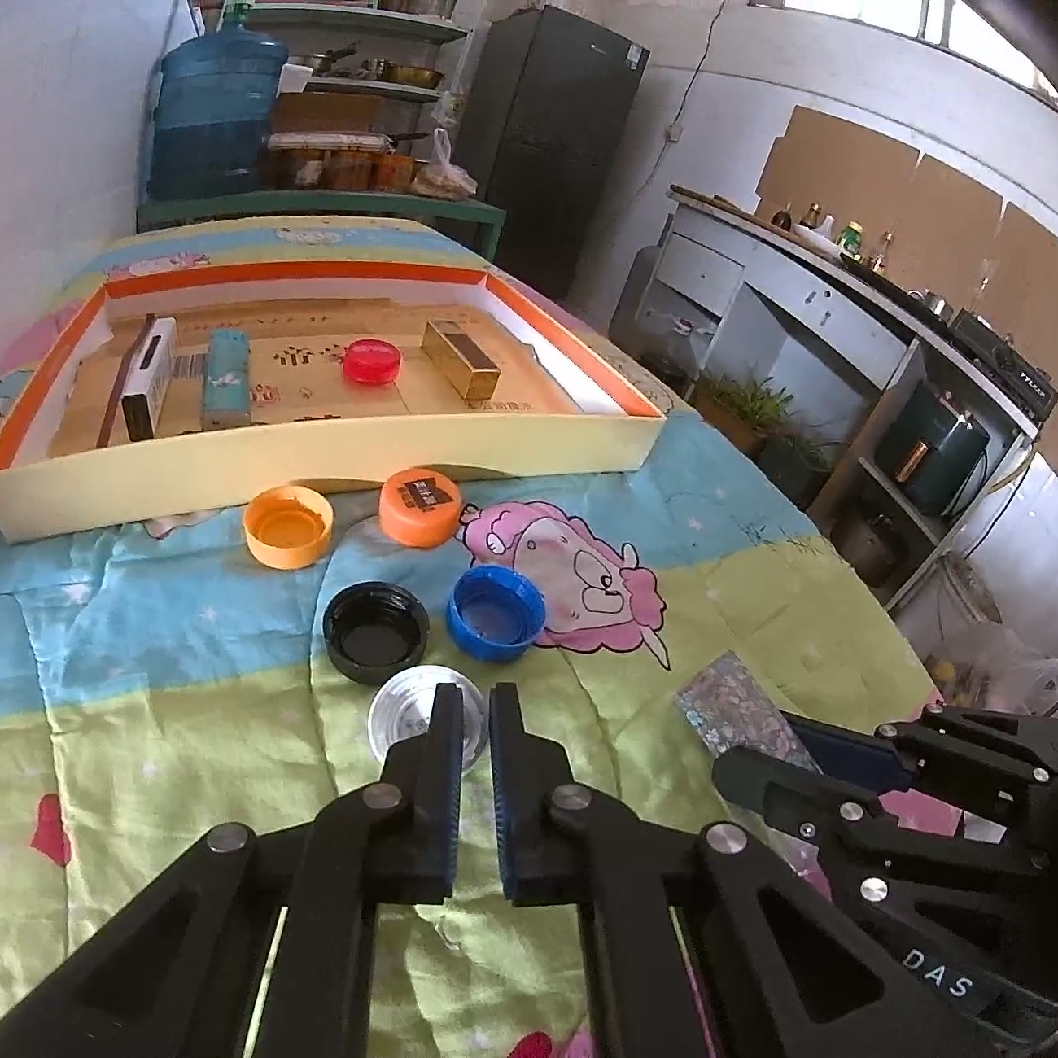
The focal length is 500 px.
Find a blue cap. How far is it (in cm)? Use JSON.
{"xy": [495, 615], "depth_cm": 16.1}
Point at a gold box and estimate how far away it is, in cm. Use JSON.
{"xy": [462, 371], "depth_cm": 25.0}
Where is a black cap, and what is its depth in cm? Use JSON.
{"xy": [377, 631], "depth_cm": 14.3}
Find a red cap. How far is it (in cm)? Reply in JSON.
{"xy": [371, 360], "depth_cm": 23.6}
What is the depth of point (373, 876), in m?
0.06
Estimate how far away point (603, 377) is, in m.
0.27
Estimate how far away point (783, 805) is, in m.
0.11
